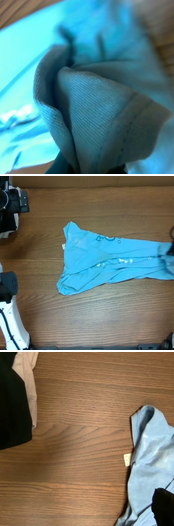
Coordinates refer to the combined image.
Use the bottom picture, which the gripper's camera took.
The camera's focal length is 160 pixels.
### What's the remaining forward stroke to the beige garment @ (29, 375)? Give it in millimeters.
about 198 mm

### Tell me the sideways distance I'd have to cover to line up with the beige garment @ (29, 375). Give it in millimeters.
left by 72 mm

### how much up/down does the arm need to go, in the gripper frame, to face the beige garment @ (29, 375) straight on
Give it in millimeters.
up by 45 mm

